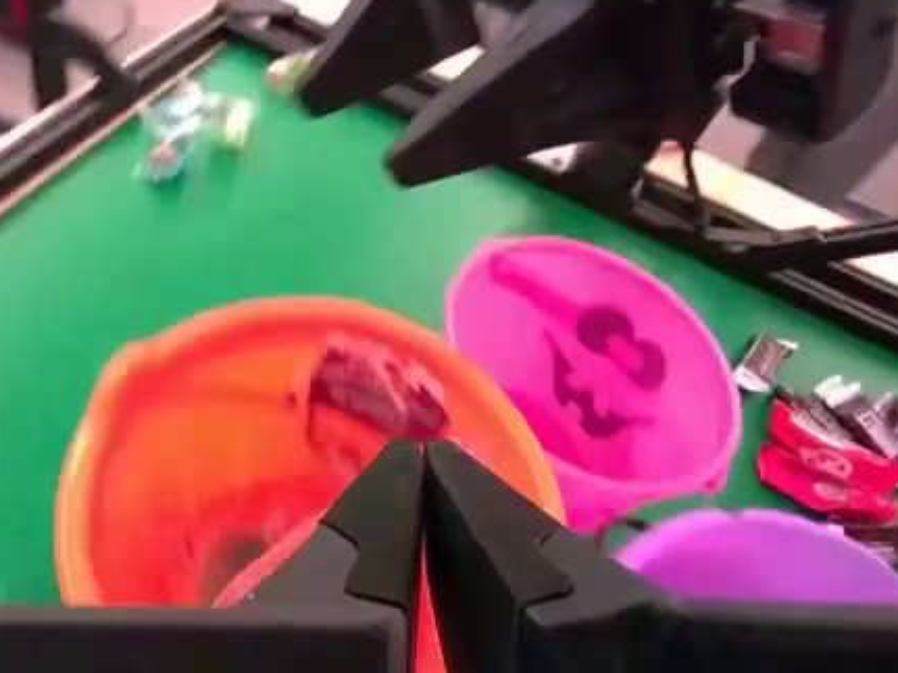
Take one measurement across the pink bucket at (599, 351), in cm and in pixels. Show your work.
Physical span ≈ 14.9 cm
Edge pixels: (516, 239), (683, 495)
Span in the image = sqrt((683 - 516)^2 + (495 - 239)^2) = 306 px
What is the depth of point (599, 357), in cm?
39.7
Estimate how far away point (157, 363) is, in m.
0.236
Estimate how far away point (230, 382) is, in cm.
27.2
